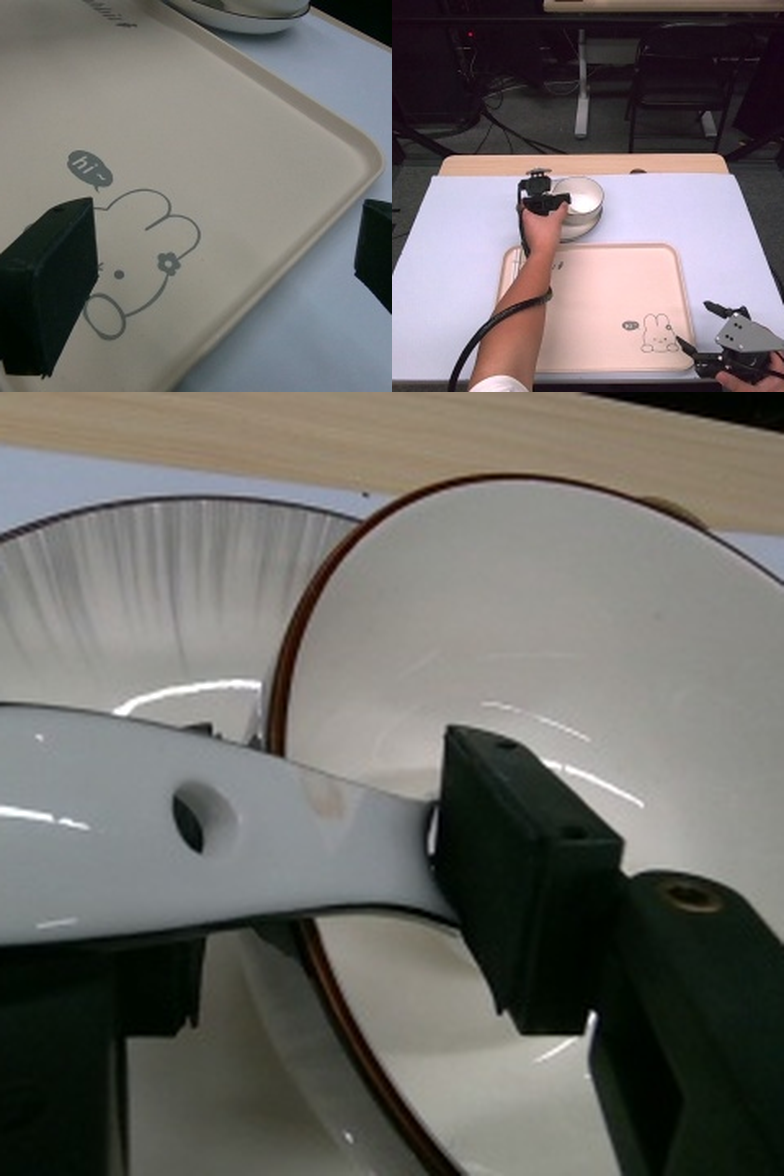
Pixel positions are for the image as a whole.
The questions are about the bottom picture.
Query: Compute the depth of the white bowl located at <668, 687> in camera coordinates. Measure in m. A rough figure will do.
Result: 0.14 metres
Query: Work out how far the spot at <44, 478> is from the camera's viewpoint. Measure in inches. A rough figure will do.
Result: 7 inches
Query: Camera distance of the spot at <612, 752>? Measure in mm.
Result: 147 millimetres
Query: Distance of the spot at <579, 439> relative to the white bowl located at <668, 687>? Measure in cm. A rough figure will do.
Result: 21 centimetres
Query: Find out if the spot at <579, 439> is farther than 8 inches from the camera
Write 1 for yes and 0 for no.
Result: 1
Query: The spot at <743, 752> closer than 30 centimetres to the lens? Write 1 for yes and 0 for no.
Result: 1
